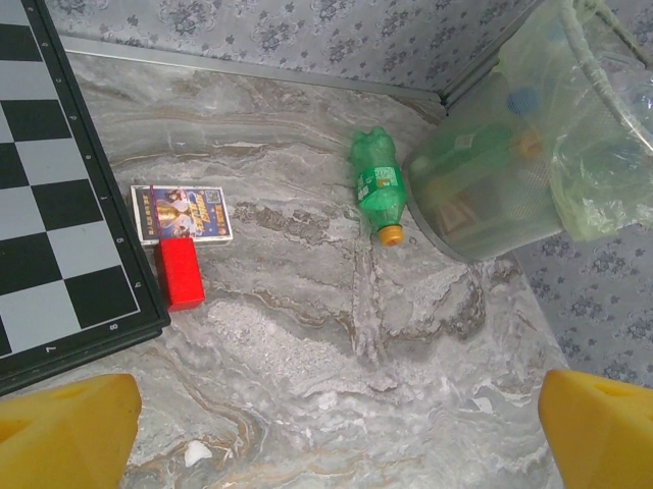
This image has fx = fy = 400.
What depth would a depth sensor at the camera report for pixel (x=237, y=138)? Maybe 0.477m.
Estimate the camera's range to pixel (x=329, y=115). I'd estimate 0.581m.
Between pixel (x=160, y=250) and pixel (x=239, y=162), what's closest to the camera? The nearer one is pixel (x=160, y=250).
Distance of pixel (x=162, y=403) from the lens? It's about 0.326m away.
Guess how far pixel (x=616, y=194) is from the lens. It's 0.389m away.
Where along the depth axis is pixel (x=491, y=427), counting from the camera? About 0.505m from the camera.
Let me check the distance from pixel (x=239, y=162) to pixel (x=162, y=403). Approximately 0.267m.
